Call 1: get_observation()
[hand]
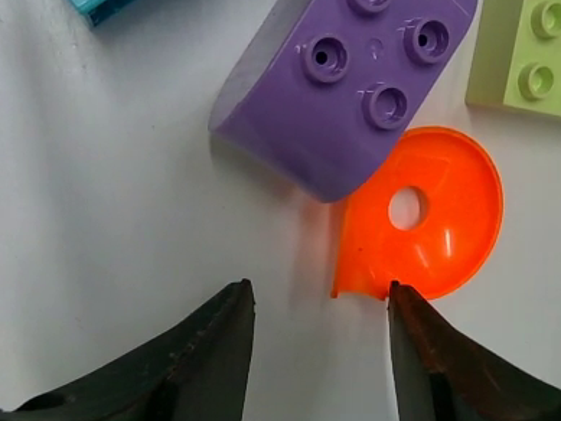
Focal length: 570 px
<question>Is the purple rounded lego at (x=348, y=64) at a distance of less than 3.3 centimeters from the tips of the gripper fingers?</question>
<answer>No</answer>
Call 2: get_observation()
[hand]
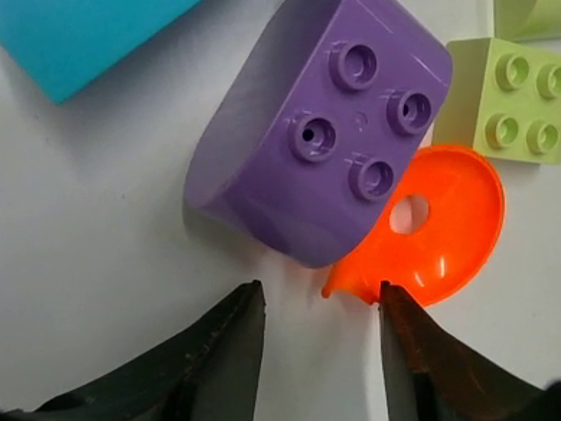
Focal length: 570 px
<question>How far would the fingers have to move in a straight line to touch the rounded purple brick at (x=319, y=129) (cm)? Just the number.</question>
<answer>5.5</answer>
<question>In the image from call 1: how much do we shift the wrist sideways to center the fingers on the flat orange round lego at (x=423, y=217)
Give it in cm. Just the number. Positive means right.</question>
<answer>+3.0</answer>
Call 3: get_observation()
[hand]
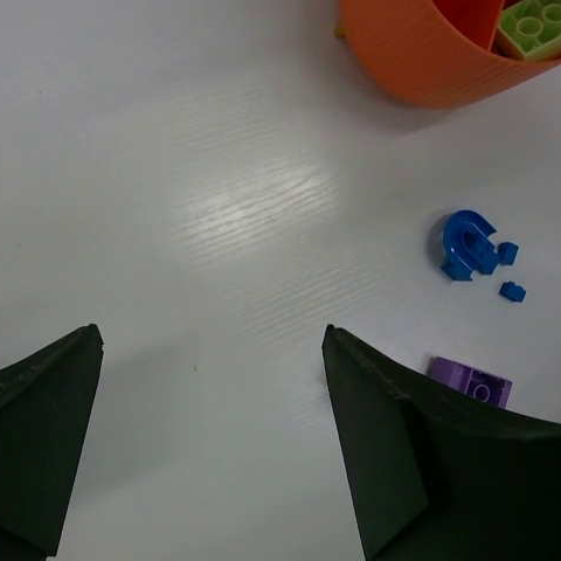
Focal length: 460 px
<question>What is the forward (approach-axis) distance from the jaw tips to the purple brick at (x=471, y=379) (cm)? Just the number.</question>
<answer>7.1</answer>
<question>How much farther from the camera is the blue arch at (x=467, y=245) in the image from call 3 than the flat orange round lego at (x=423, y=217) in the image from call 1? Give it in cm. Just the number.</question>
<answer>16.3</answer>
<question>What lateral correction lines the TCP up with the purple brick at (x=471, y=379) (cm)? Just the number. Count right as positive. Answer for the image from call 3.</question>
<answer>+17.8</answer>
